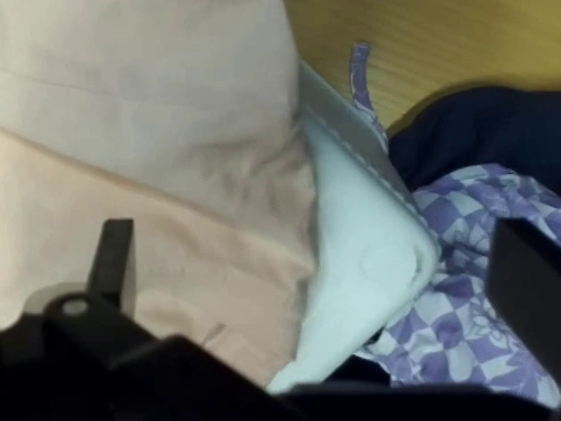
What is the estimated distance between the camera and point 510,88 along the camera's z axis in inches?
14.50

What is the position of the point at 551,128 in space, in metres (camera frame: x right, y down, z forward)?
(0.142, -0.044, 0.365)

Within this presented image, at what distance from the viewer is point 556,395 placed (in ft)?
1.03

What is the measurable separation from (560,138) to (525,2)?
0.248ft

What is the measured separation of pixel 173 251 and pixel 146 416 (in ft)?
0.44

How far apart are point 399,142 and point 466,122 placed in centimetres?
3.6

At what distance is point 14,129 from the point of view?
0.22 metres

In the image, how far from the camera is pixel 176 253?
22.2cm

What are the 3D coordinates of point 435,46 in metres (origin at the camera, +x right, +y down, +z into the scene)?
(0.084, -0.091, 0.370)

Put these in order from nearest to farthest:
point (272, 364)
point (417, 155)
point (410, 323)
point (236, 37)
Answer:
point (236, 37)
point (272, 364)
point (410, 323)
point (417, 155)

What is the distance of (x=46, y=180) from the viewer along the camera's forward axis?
223 millimetres

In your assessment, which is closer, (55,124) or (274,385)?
(55,124)

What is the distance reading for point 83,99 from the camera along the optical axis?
0.701 feet

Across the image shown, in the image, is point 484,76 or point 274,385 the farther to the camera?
point 484,76

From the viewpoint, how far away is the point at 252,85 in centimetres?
21.4

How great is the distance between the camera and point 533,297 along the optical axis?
15.0 cm

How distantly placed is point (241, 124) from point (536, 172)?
0.21 m

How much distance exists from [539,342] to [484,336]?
0.17 m

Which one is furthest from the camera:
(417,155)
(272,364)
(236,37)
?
(417,155)

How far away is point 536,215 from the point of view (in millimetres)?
347

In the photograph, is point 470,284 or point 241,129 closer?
point 241,129

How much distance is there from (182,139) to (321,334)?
0.275 feet

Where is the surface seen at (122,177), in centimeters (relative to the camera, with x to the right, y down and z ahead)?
(-5.4, -1.1, 21.9)
